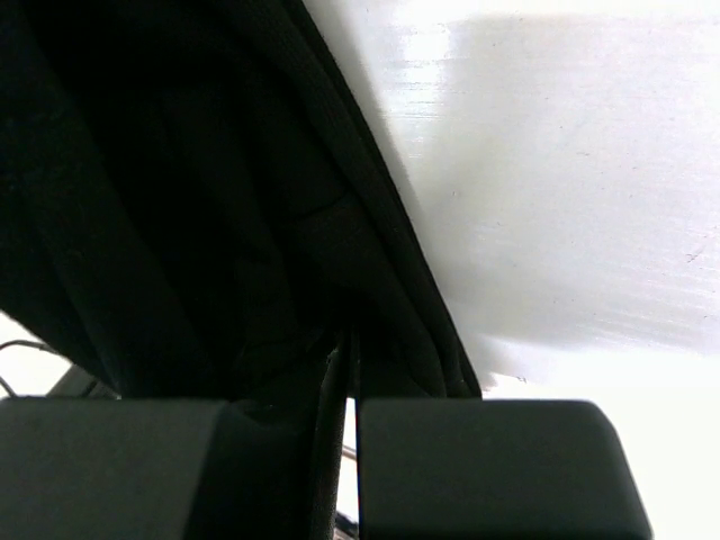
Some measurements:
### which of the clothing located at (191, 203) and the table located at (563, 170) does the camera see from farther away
the clothing

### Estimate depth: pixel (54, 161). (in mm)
95mm

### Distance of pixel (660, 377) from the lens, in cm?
10cm

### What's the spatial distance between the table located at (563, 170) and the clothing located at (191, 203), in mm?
80mm

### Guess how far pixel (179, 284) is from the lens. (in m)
0.12m

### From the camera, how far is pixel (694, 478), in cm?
14cm

